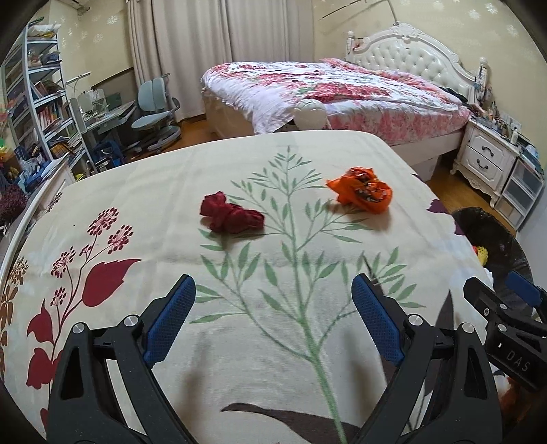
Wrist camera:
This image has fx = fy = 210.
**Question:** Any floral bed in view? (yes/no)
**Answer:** yes

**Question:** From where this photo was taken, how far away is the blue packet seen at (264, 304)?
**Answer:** not in the image

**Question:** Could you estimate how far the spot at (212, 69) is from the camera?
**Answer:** about 144.1 cm

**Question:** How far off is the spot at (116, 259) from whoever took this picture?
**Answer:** about 17.0 cm

